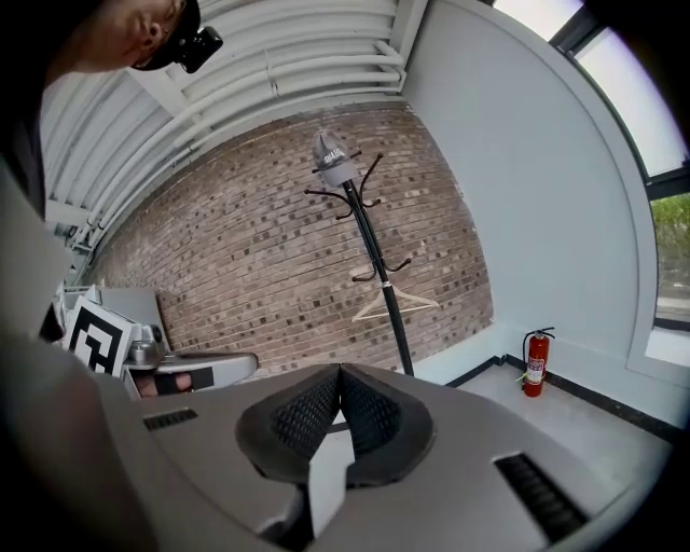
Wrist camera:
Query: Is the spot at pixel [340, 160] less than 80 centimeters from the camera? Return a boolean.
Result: true
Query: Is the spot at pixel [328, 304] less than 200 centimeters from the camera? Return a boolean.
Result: true
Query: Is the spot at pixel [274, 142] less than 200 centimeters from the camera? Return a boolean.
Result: true
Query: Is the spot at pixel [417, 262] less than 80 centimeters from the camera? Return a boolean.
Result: false
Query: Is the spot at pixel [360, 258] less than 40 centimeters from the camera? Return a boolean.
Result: false
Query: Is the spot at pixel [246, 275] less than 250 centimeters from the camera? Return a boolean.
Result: true
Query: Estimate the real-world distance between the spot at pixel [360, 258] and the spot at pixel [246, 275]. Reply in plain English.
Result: roughly 76.2 centimeters
